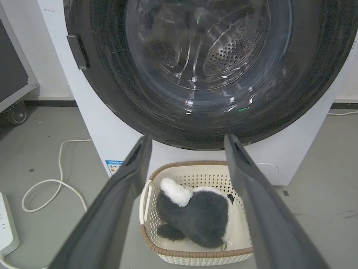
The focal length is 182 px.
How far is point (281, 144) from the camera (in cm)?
48.9
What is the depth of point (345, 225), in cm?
53.1
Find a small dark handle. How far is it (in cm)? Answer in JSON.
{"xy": [77, 50], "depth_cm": 31.4}
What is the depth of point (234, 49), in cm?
38.7
